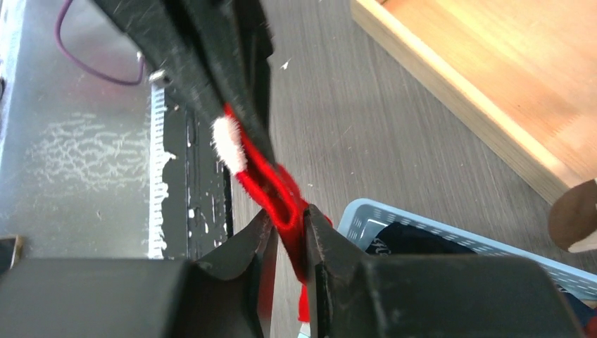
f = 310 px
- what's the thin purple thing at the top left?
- It looks like a cable or cord.
- How much more depth does the spot at pixel (151, 124) have than the spot at pixel (280, 252) in millimetres? Format: JSON
- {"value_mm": 103}
- Tell me the distance between the camera and the spot at (271, 183). Answer in millimetres. Format: JSON
- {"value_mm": 131}
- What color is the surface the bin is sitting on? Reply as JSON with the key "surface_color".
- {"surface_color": "grey"}
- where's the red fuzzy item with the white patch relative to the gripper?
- between the gripper's fingers
